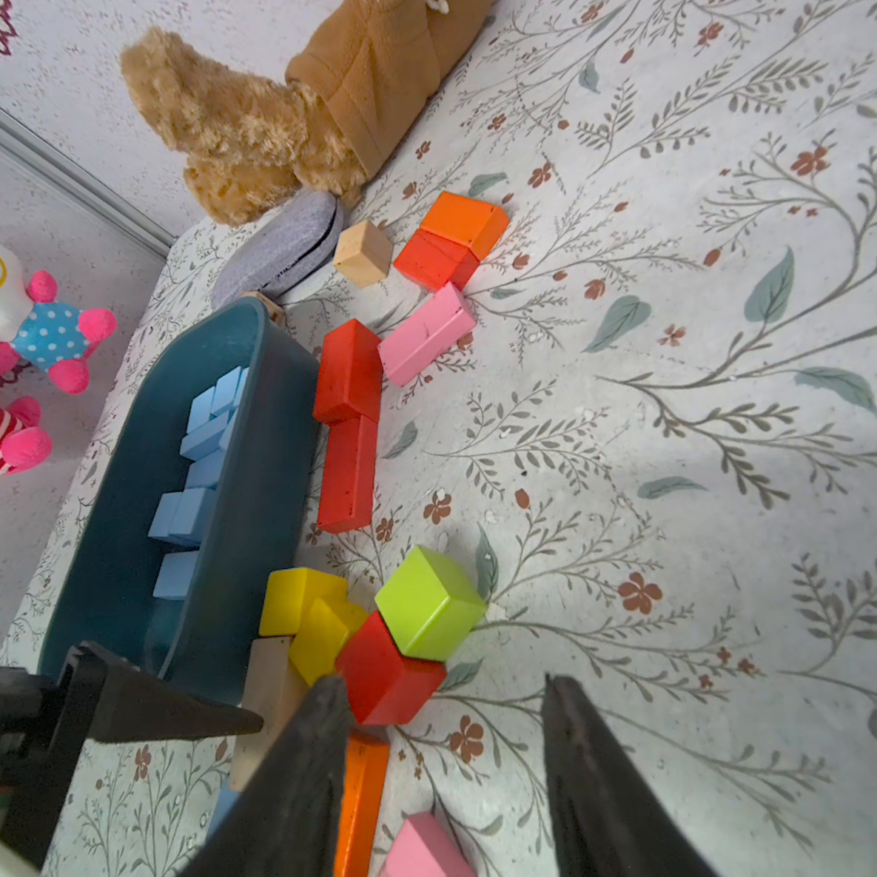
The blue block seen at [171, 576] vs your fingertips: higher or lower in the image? higher
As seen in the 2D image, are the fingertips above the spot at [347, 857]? yes
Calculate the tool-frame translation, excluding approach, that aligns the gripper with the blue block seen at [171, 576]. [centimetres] 18.7cm to the left, 14.7cm down
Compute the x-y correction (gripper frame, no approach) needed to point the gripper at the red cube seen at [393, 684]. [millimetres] 22mm to the left, 85mm down
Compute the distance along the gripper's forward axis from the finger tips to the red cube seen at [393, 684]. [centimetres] 7.0cm
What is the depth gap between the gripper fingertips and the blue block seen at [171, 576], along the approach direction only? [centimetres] 19.3cm
